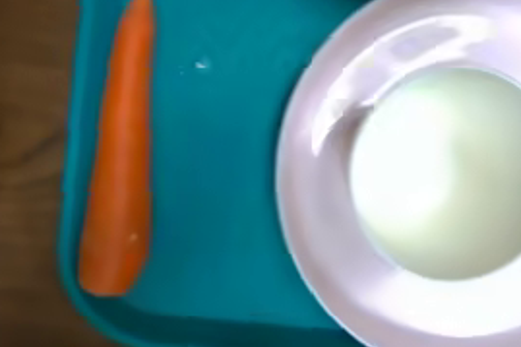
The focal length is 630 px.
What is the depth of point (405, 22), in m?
0.29
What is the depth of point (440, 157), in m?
0.28
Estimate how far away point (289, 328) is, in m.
0.31
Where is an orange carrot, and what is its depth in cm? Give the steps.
Position in the image: (111, 243)
Endpoints: (106, 296), (151, 2)
Size in the image = sqrt((151 - 106)^2 + (296 - 2)^2) = 297 px
Actual size: about 13.4 cm
Depth = focal length * actual size / size in the image = 630 * 13.4 / 297 = 28.4 cm
